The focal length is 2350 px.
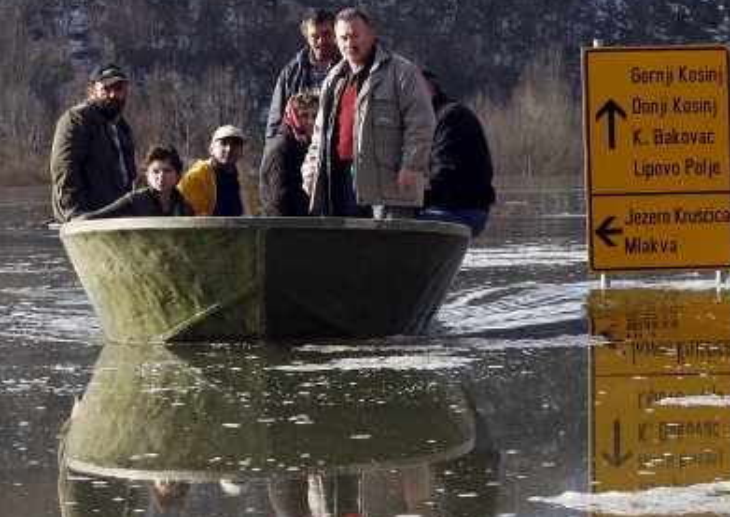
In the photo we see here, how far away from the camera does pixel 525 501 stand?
27.2ft

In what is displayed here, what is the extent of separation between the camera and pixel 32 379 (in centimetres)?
1272

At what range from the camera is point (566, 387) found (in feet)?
39.0

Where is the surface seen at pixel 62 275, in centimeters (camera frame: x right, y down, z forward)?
(-317, 17, 2448)

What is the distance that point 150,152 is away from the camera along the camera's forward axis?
15.2 meters

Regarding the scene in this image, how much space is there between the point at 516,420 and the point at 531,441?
691mm

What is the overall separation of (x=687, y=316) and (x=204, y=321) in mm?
3815

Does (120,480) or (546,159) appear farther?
(546,159)

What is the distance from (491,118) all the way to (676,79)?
2460 inches

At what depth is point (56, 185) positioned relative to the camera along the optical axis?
602 inches

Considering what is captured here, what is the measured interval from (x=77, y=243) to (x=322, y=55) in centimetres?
224

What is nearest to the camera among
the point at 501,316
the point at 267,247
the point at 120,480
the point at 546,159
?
the point at 120,480

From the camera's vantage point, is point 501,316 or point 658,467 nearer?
point 658,467

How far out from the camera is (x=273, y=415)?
35.0ft

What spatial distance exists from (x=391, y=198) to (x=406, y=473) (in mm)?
6177

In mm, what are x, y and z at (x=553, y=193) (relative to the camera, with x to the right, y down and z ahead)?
(4451, -1539, 55816)

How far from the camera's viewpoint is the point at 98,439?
32.8 ft

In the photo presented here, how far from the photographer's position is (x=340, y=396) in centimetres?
1135

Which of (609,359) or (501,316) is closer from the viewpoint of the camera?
(609,359)

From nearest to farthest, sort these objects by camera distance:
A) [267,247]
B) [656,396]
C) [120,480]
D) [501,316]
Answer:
[120,480], [656,396], [267,247], [501,316]

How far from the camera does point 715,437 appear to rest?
9773 millimetres

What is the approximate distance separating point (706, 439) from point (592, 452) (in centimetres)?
55

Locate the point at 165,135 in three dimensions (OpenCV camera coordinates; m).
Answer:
(-6.15, -3.80, 72.34)
